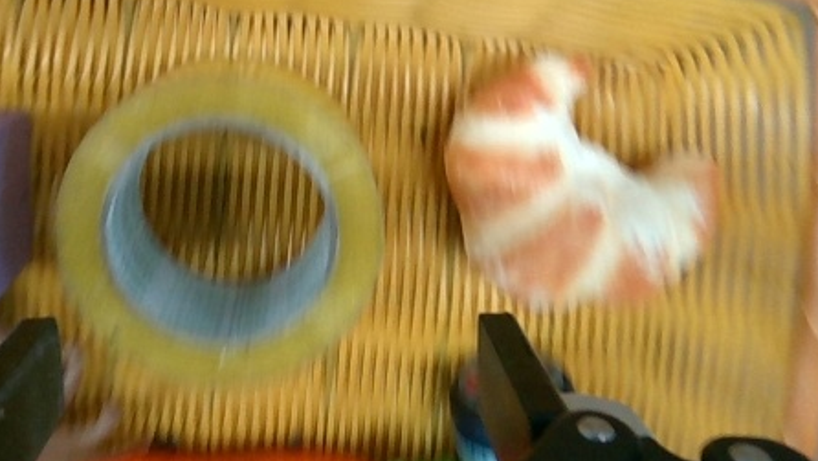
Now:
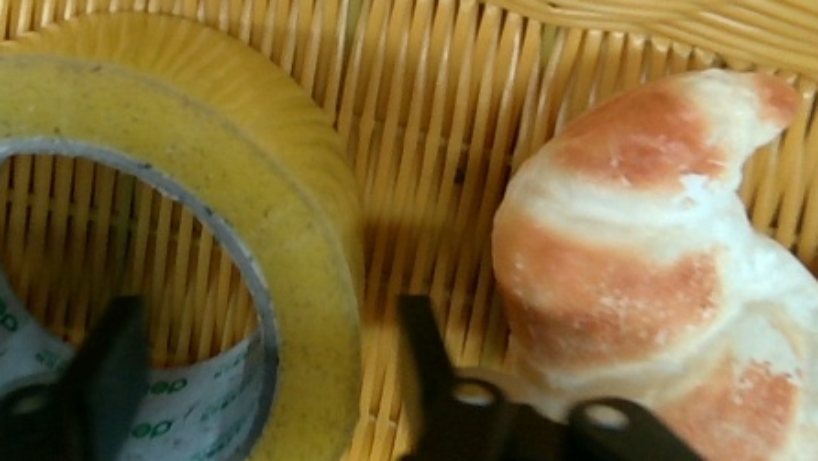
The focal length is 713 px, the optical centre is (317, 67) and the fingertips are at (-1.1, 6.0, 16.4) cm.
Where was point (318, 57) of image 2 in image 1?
[334, 73]
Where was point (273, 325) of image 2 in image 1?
[335, 209]
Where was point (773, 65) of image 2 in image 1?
[585, 49]
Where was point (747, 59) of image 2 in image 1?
[574, 50]
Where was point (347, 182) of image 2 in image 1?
[360, 143]
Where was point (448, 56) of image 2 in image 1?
[409, 63]
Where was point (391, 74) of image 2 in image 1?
[378, 77]
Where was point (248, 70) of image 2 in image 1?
[299, 84]
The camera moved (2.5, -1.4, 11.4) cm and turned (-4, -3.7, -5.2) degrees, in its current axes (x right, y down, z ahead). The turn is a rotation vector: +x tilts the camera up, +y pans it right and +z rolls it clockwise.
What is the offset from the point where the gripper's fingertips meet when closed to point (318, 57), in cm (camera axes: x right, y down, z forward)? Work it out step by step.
In image 1: (334, 73)
Lens distortion: small
Corrected for the turn = (334, 73) rotated by (4, 3.7, 5.2) degrees = (382, 27)
Disparity in x = 382 - 318 = 64 px
Pixels from centre = 382 - 317 = 65 px
Depth = (focal length · move right - pixels from centre · move ahead) / disparity = (713 · 2.5 - 65 · 11.4) / 64 = (1782.5 - 741) / 64 = 1041.5 / 64 = 16.3 cm
Right of the camera = (x - centre x) · depth / focal length = (318 - 317) · 16.3 / 713 = 0.0 cm
Down from the camera = (y - centre y) · depth / focal length = (57 - 67) · 16.3 / 713 = -0.2 cm
From the fingertips = (right, down, depth) - fingertips = (0.0, -0.2, 16.3) - (-1.1, 6.0, 16.4) = (1.1, -6.2, -0.1) cm
Is that point where the fingertips would close? no
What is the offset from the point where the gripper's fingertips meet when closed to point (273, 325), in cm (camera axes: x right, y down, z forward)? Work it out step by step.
In image 1: (335, 209)
Lens distortion: small
Corrected for the turn = (335, 209) rotated by (4, 3.7, 5.2) degrees = (370, 161)
Disparity in y = 161 - 325 = -164 px
Pixels from centre = 161 - 67 = 94 px
Depth = (focal length · move down - pixels from centre · move ahead) / disparity = (713 · (-1.4) - 94 · 11.4) / (-164) = (-998.2 - 1071.6) / (-164) = -2069.8 / (-164) = 12.6 cm
Right of the camera = (x - centre x) · depth / focal length = (273 - 317) · 12.6 / 713 = -0.8 cm
Down from the camera = (y - centre y) · depth / focal length = (325 - 67) · 12.6 / 713 = 4.6 cm
From the fingertips = (right, down, depth) - fingertips = (-0.8, 4.6, 12.6) - (-1.1, 6.0, 16.4) = (0.3, -1.4, -3.8) cm
Is that point where the fingertips would close? no
